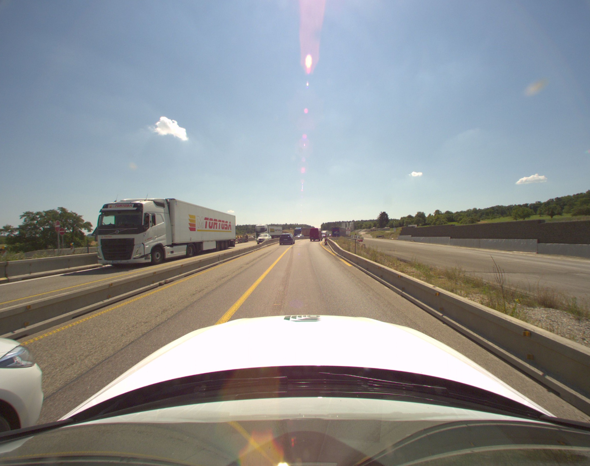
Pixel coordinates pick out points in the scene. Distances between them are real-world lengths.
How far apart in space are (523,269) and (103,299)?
26.8 metres

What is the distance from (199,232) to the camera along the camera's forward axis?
1789 centimetres

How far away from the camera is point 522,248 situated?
35.9 m

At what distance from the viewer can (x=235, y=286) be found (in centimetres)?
636

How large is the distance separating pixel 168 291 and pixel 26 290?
16.9 ft

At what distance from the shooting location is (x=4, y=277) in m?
8.52

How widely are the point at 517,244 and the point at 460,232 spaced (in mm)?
13988

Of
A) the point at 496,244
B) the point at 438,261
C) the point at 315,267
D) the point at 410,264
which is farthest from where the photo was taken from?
the point at 496,244

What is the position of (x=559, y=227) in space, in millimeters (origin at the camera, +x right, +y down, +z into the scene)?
(36496, -582, 30961)

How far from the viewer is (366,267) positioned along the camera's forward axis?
850 centimetres

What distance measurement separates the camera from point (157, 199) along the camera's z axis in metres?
13.7

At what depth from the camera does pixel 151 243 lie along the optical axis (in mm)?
12299

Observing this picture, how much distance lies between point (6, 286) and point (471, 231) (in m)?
61.8

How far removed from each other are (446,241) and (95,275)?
65109 millimetres

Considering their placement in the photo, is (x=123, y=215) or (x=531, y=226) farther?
(x=531, y=226)

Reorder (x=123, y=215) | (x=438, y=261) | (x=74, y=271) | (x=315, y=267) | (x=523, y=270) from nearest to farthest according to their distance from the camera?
1. (x=315, y=267)
2. (x=74, y=271)
3. (x=123, y=215)
4. (x=523, y=270)
5. (x=438, y=261)

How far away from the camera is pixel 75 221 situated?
176 ft

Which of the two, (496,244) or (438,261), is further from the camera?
(496,244)

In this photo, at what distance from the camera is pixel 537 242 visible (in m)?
33.6

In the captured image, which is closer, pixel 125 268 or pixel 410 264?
pixel 125 268

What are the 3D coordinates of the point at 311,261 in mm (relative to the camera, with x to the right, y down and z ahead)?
(658, 1569, 11843)

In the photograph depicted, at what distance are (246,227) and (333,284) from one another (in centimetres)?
4531

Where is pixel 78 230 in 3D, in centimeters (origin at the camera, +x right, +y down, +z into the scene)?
(-5616, -23, 5616)
